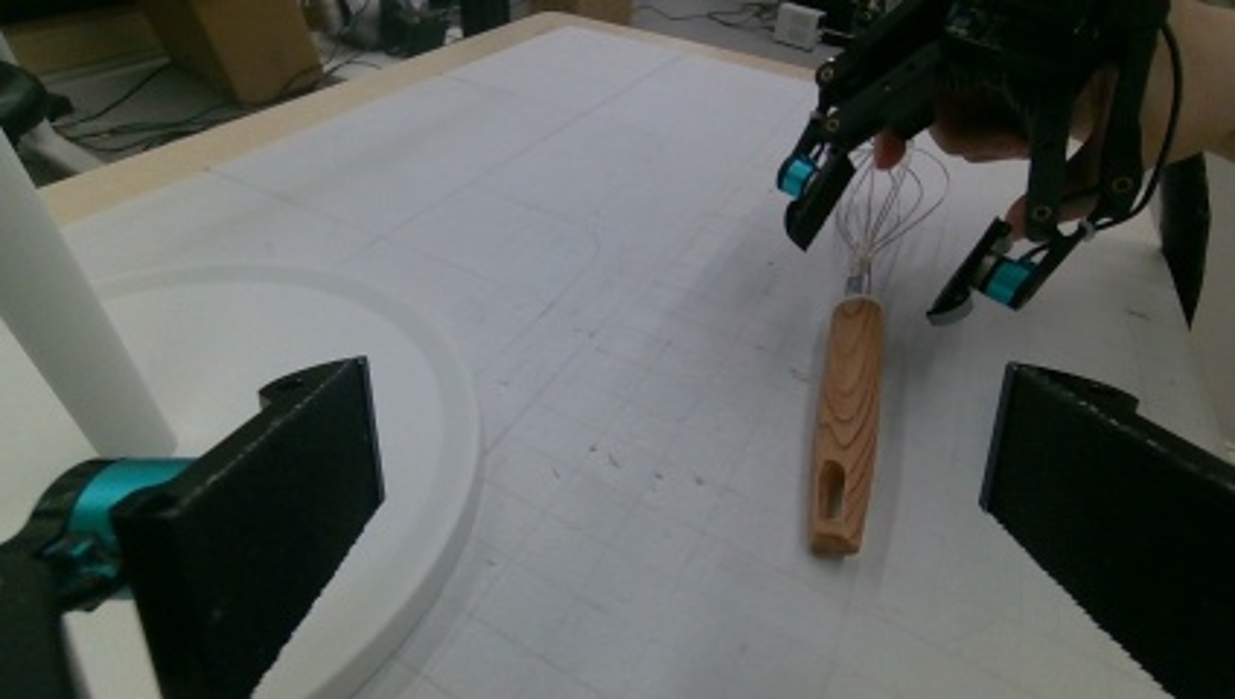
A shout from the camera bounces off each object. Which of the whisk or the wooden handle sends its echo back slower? the whisk
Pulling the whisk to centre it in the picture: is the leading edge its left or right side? left
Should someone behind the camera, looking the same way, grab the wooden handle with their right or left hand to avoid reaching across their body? right
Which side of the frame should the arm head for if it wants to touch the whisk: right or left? right
